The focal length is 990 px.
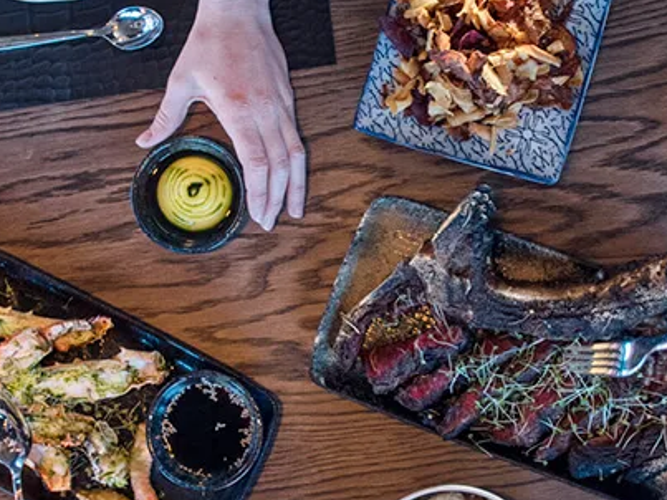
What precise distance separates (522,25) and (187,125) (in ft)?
2.65

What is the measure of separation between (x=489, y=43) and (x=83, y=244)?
1.06 m

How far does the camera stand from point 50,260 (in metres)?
2.40

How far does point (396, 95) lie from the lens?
218cm

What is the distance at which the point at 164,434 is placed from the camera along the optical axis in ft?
7.58

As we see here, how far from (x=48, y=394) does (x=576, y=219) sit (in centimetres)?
128

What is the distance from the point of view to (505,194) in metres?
2.27

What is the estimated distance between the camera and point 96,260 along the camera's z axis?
2386 mm

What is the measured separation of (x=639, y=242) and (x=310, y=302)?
2.55ft

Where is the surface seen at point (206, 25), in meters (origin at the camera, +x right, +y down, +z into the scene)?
(-0.28, -0.50, 2.23)

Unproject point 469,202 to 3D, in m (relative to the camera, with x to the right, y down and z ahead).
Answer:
(0.29, -0.10, 2.11)

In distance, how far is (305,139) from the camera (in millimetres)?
2320

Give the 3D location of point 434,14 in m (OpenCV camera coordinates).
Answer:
(0.22, -0.51, 2.13)

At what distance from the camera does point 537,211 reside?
226 cm

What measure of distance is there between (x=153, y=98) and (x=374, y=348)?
0.78 meters

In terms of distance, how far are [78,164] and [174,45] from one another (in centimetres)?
36

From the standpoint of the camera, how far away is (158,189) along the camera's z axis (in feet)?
7.63

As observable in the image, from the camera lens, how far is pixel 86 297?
7.69 feet
